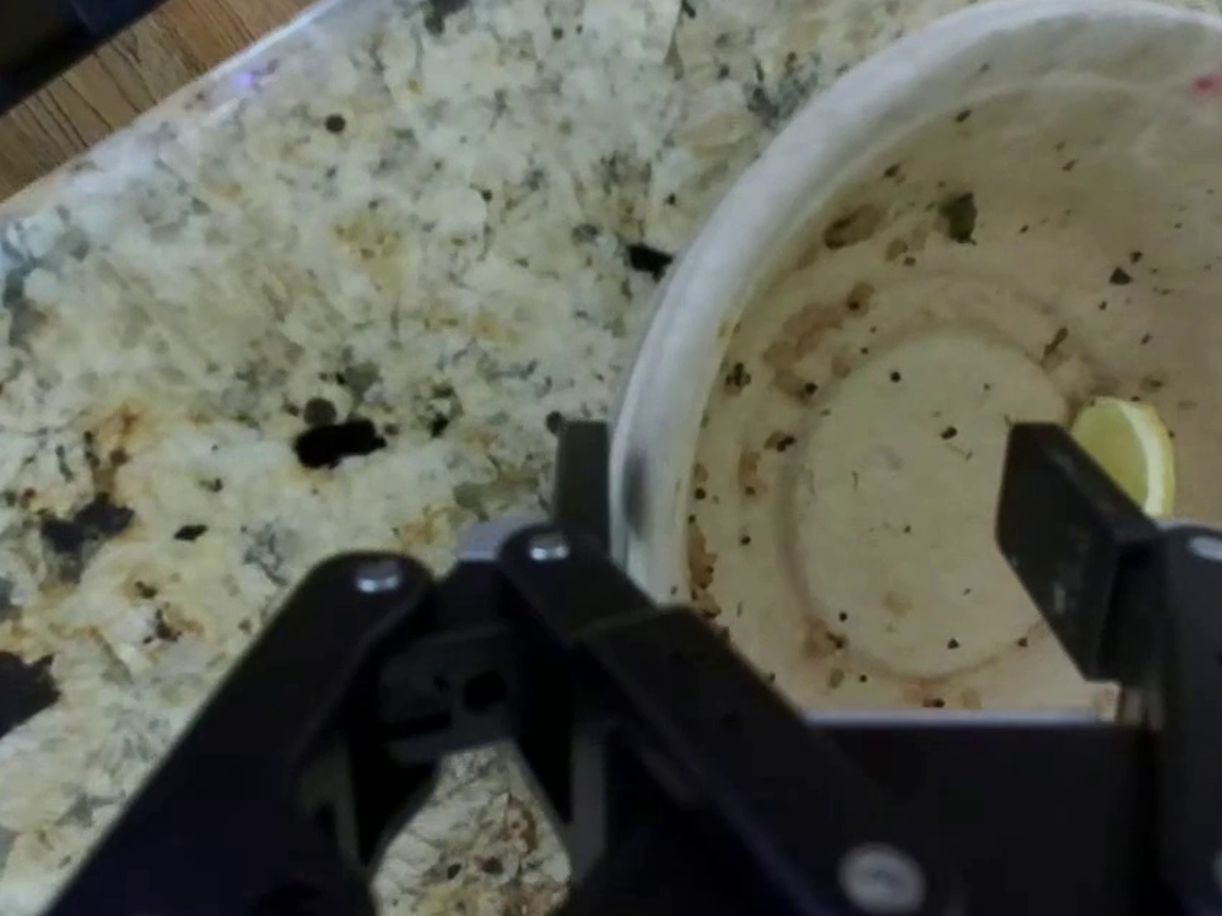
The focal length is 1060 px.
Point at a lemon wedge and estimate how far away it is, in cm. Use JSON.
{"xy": [1118, 428], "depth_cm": 24.4}
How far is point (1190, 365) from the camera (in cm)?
25.3
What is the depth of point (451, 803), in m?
0.233
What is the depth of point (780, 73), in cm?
24.1
